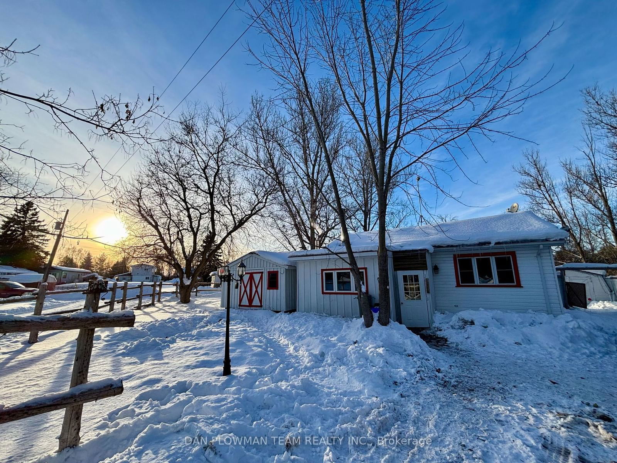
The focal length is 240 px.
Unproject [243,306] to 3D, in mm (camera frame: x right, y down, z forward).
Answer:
(-3686, 4230, 13773)

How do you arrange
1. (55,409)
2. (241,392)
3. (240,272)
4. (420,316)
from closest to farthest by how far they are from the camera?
(55,409), (241,392), (240,272), (420,316)

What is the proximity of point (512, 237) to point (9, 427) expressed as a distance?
1285 centimetres

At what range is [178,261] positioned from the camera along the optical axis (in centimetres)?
1798

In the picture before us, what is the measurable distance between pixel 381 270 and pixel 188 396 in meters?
5.89

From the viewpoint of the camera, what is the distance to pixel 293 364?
536cm

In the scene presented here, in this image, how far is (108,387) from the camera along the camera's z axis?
8.11 ft

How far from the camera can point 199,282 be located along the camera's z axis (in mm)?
22828

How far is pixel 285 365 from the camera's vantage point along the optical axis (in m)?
5.13

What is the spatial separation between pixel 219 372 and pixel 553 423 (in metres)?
5.08

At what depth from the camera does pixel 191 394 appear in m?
3.60

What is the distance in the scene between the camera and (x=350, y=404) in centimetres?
373

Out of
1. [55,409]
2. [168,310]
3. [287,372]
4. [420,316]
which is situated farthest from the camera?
[168,310]

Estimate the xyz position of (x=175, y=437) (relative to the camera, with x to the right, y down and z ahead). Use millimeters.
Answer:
(-1478, 2282, 2709)

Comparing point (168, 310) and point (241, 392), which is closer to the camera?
point (241, 392)

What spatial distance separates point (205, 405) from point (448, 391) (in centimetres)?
401

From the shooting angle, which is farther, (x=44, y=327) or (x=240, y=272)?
(x=240, y=272)

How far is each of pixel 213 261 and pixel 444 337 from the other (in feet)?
69.1

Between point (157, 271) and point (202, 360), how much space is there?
52.8m

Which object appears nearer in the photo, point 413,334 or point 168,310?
point 413,334

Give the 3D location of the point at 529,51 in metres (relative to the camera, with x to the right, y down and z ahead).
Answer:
(4.87, -3.97, 5.38)

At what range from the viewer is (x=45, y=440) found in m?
2.66

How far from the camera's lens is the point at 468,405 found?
12.6ft
